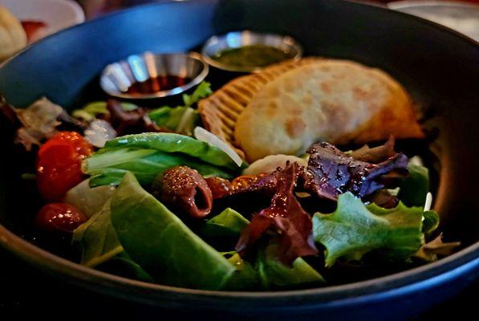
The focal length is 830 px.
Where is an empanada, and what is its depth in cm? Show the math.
Location: (319, 108)
Edges: (210, 126), (411, 100)
Span in pixels = √((411 − 210)² + (126 − 100)²) = 203 px
True span ≈ 10.2 cm
Distance from the camera = focal length × true span / span in pixels = 830 × 10.2 / 203 = 41.7 cm
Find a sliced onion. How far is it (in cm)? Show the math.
Location: (217, 144)
Edges: (195, 127), (242, 161)
Span in pixels = √((242 − 195)² + (161 − 127)²) = 58 px
True span ≈ 2.7 cm
Distance from the camera = focal length × true span / span in pixels = 830 × 2.7 / 58 = 38.6 cm
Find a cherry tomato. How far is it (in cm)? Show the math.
Location: (61, 164)
Edges: (46, 199), (75, 132)
Span in pixels = √((75 − 46)² + (199 − 132)²) = 73 px
True span ≈ 3.2 cm
Distance from the camera = focal length × true span / span in pixels = 830 × 3.2 / 73 = 36.4 cm
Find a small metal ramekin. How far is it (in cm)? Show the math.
Location: (152, 70)
Edges: (99, 80), (207, 66)
Span in pixels = √((207 − 99)² + (80 − 66)²) = 109 px
True span ≈ 6.5 cm
Distance from the camera = focal length × true span / span in pixels = 830 × 6.5 / 109 = 49.5 cm
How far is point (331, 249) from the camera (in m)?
0.300
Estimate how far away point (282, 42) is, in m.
0.526
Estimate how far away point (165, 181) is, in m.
0.327
